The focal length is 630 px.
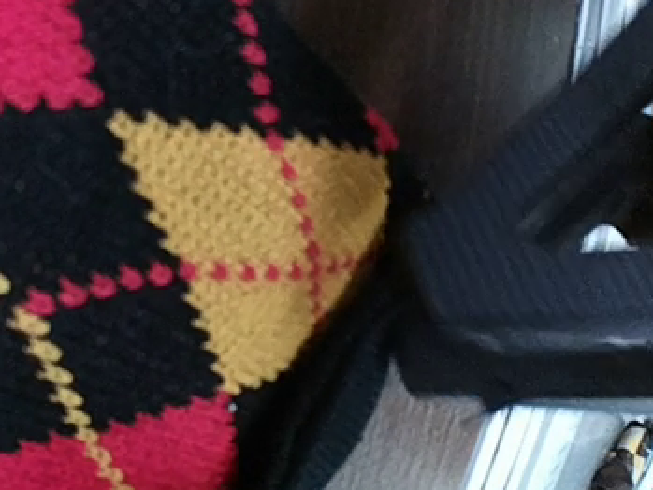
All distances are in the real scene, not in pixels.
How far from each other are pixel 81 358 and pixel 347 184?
38 mm

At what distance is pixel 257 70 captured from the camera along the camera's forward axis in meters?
0.07

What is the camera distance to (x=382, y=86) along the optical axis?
0.10 meters

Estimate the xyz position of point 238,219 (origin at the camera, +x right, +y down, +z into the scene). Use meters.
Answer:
(-0.009, -0.003, 0.067)

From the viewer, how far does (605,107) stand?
0.08 m

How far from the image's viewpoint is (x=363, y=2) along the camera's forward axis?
3.38 inches

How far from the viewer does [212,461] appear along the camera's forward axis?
77 millimetres

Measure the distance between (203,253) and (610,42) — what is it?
0.06 m

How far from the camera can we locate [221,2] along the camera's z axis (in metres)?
0.06

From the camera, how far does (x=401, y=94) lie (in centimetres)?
9.9

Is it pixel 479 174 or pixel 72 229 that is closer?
pixel 72 229

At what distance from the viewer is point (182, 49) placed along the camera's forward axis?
0.192ft

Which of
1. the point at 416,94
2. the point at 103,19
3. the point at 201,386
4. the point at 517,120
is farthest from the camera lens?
the point at 517,120

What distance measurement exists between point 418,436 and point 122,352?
3.93 inches

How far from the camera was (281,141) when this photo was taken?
0.07 m

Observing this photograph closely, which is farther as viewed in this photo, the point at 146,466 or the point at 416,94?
the point at 416,94

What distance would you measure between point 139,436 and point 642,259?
2.41 inches

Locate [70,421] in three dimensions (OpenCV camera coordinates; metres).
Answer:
(-0.026, 0.019, 0.060)

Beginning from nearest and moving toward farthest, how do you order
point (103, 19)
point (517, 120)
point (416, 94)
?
point (103, 19) → point (416, 94) → point (517, 120)

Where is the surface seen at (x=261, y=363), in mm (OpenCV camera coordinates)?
(-8, 15, 78)

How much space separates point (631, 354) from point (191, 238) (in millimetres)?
72

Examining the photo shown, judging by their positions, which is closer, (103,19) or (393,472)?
(103,19)
